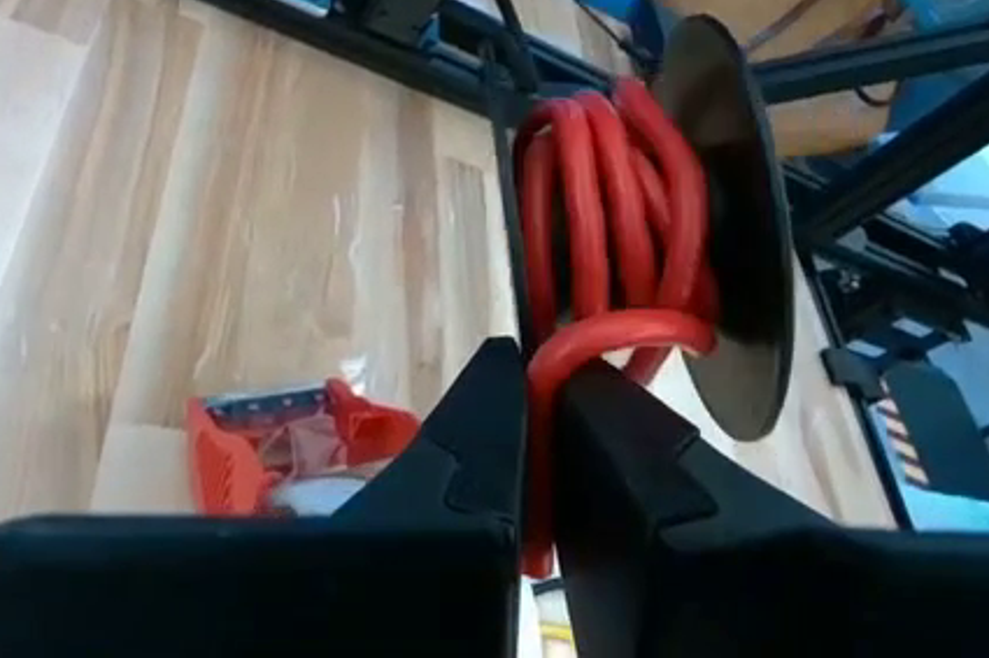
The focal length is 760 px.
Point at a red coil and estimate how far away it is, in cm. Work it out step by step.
Location: (603, 147)
Edge pixels: (533, 329), (712, 324)
Size in the image = sqrt((712 - 533)^2 + (329 - 324)^2) = 179 px
True size: about 2.5 cm
Depth = focal length * true size / size in the image = 760 * 2.5 / 179 = 10.6 cm
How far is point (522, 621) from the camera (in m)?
0.29
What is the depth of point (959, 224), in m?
0.71
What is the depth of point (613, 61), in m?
0.56
